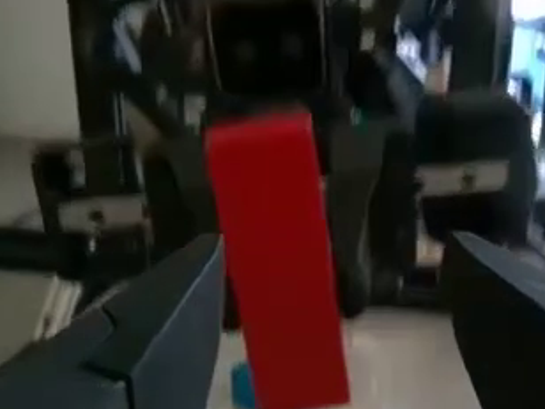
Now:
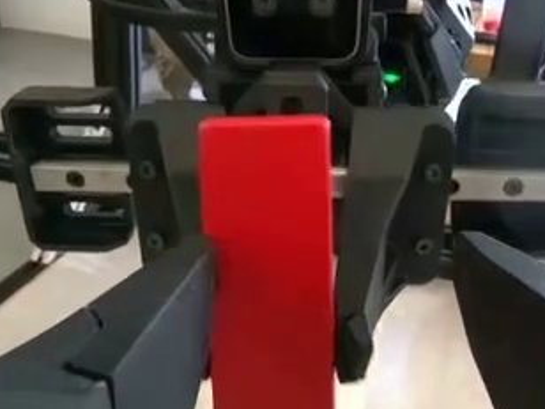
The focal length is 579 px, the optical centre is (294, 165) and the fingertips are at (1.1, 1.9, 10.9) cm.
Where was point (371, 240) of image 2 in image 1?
[355, 218]
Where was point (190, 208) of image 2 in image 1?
[204, 210]
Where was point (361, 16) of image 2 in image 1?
[325, 53]
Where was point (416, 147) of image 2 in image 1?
[383, 145]
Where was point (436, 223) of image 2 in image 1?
[408, 211]
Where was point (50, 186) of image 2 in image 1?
[74, 225]
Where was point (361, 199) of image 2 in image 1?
[344, 189]
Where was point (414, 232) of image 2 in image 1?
[391, 223]
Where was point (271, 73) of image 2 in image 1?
[256, 105]
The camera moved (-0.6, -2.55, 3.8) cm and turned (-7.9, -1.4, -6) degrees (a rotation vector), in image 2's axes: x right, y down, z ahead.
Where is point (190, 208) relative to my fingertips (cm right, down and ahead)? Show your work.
In image 1: (204, 210)
Lens distortion: small
With the camera's turn undone = (204, 210) rotated by (7.9, 1.4, 6) degrees = (218, 121)
Disparity in y = 121 − 208 = -87 px
Pixels from centre = 121 − 165 = -44 px
Depth = (focal length × move down − pixels from centre × move ahead) ÷ disparity = (579 × (-2.55) − (-44) × 3.8) ÷ (-87) = (-1476.45 − (-167.2)) ÷ (-87) = -1309.25 ÷ (-87) = 15.0 cm
Right of the camera = (x − centre x) × depth ÷ focal length = (190 − 294) × 15.0 ÷ 579 = -2.7 cm
Down from the camera = (y − centre y) × depth ÷ focal length = (208 − 165) × 15.0 ÷ 579 = 1.1 cm
From the fingertips = (right, down, depth) − fingertips = (-2.7, 1.1, 15.0) − (1.1, 1.9, 10.9) = (-3.8, -0.8, 4.1) cm
Would closing now pinch that exact spot? no
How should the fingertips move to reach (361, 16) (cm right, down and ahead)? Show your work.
In image 1: (325, 53)
Lens distortion: small
With the camera's turn undone = (325, 53) rotated by (7.9, 1.4, 6) degrees = (357, -28)
Disparity in y = -28 − 16 = -44 px
Pixels from centre = -28 − 165 = -193 px
Depth = (focal length × move down − pixels from centre × move ahead) ÷ disparity = (579 × (-2.55) − (-193) × 3.8) ÷ (-44) = (-1476.45 − (-733.4)) ÷ (-44) = -743.05 ÷ (-44) = 16.9 cm
Right of the camera = (x − centre x) × depth ÷ focal length = (361 − 294) × 16.9 ÷ 579 = 2.0 cm
Down from the camera = (y − centre y) × depth ÷ focal length = (16 − 165) × 16.9 ÷ 579 = -4.3 cm
From the fingertips = (right, down, depth) − fingertips = (2.0, -4.3, 16.9) − (1.1, 1.9, 10.9) = (0.9, -6.2, 6.0) cm
Would closing now pinch that exact spot? no
